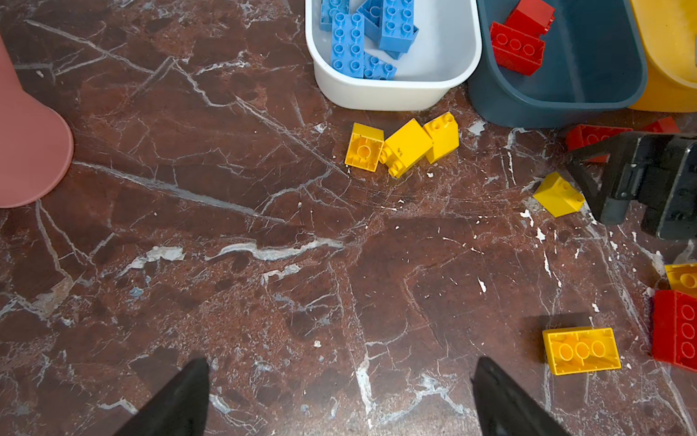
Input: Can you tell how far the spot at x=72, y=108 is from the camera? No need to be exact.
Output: 29 centimetres
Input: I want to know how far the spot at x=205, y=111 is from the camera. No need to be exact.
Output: 31 centimetres
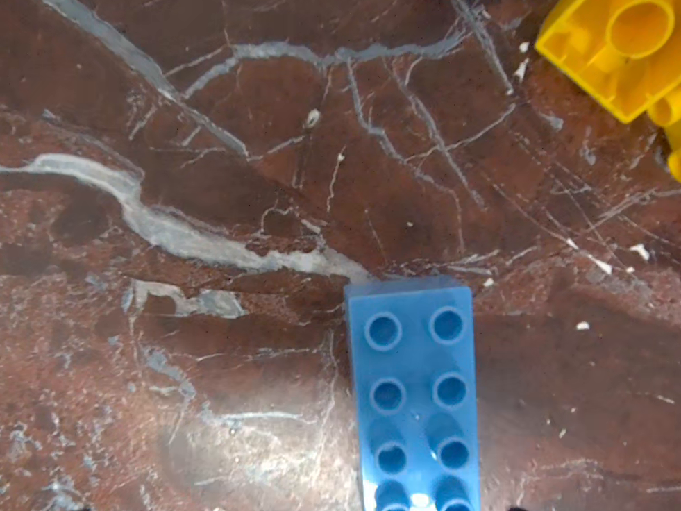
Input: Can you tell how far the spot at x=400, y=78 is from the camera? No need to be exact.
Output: 13 centimetres
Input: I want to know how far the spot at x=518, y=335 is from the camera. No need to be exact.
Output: 15 centimetres
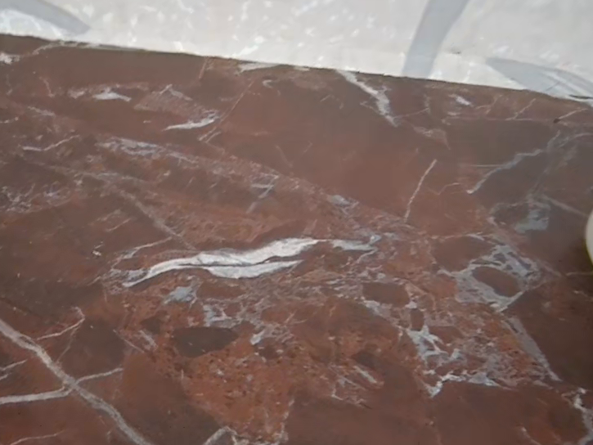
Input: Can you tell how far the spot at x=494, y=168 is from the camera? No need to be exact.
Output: 37 centimetres
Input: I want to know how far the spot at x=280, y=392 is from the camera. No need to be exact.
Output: 22 centimetres
